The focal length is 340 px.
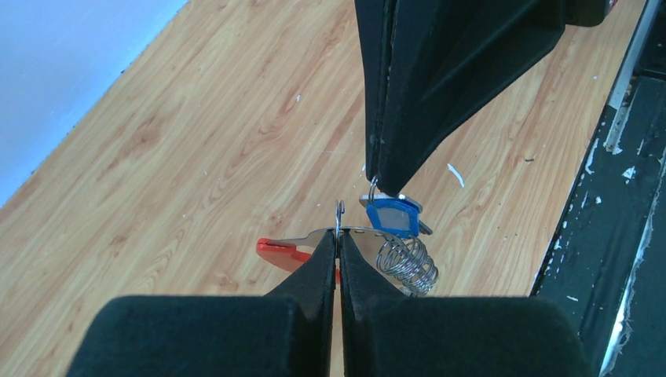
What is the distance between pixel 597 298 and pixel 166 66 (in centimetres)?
67.5

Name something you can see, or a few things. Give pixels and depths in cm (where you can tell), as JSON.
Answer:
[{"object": "wire coil", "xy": [409, 268]}, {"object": "red grip", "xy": [281, 251], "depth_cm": 16.9}, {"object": "keyring", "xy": [339, 216]}]

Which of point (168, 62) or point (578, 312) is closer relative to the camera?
point (578, 312)

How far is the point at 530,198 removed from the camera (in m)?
0.352

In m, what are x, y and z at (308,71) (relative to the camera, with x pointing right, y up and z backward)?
(-0.045, 0.177, -0.498)

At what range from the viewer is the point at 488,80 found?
0.383 feet

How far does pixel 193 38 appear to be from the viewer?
0.596 metres

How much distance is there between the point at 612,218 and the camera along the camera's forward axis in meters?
0.326

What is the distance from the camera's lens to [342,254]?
4.39 inches

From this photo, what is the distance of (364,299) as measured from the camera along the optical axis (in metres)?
0.074

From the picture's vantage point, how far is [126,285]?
418mm

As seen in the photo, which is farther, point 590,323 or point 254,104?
point 254,104

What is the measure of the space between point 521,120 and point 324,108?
243mm

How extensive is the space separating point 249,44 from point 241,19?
0.072 m

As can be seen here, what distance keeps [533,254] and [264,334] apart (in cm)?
36.0

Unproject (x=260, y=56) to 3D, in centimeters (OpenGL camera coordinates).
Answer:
(-12.5, 21.6, -53.6)

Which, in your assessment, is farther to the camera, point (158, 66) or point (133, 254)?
point (158, 66)

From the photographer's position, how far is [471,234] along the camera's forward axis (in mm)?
351
